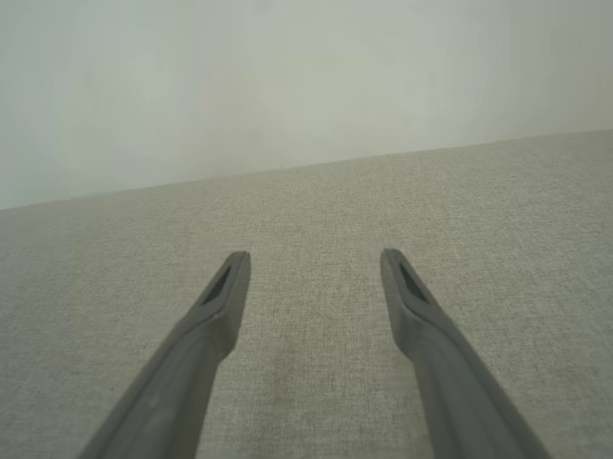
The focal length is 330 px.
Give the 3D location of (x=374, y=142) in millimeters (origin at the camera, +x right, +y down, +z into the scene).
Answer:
(103, -132, 496)

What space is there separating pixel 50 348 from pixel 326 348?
0.155 meters

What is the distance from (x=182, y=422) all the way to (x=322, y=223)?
17.8 centimetres

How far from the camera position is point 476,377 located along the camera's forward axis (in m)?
0.061

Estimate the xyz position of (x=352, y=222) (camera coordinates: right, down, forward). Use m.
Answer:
(0.032, -0.005, 0.227)

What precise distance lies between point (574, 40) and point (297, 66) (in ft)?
1.171

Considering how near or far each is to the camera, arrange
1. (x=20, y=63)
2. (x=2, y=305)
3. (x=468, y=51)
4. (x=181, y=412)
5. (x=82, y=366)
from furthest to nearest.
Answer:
(x=20, y=63)
(x=468, y=51)
(x=2, y=305)
(x=82, y=366)
(x=181, y=412)

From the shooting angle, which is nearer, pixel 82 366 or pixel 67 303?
pixel 82 366

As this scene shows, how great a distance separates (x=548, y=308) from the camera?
13.8cm

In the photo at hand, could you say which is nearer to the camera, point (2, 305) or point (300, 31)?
point (2, 305)

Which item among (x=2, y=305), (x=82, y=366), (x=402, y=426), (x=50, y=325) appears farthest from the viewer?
(x=2, y=305)

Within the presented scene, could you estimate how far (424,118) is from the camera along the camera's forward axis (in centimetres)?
47.0

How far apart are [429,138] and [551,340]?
0.407 metres

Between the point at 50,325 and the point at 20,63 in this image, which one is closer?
the point at 50,325

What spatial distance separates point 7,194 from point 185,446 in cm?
79.8

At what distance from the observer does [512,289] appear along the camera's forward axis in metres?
0.151

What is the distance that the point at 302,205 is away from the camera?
264 millimetres

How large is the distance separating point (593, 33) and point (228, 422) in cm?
57.1

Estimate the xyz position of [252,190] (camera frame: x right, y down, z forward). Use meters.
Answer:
(-0.052, -0.037, 0.319)

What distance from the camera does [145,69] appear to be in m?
0.490

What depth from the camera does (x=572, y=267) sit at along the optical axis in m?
0.156

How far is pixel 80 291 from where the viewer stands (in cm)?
21.9

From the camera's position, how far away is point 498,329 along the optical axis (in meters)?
0.135
